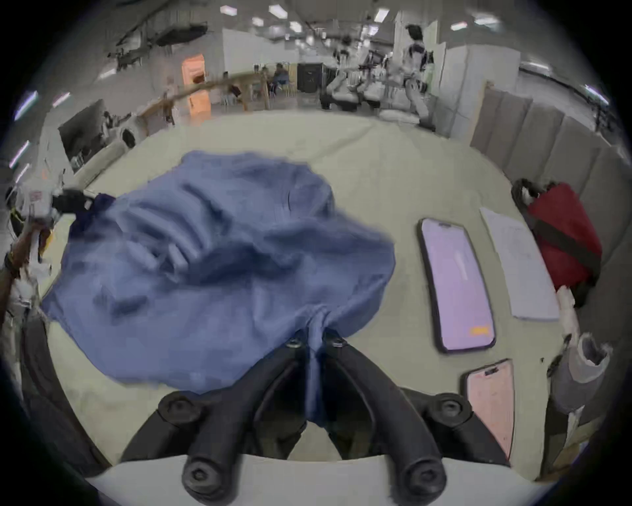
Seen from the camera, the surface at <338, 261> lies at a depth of 13.1cm.
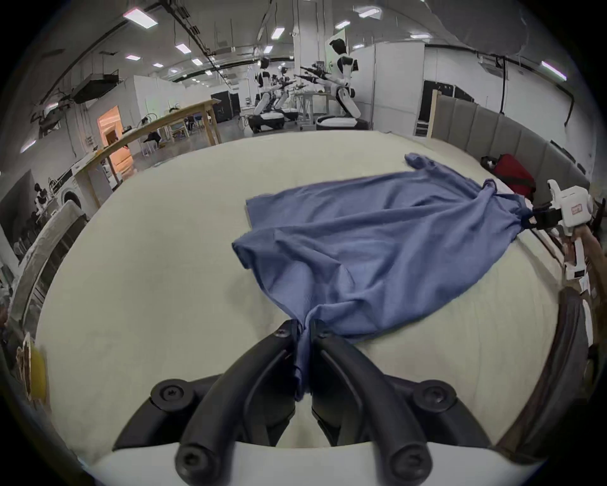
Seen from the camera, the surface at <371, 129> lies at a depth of 280.2cm.
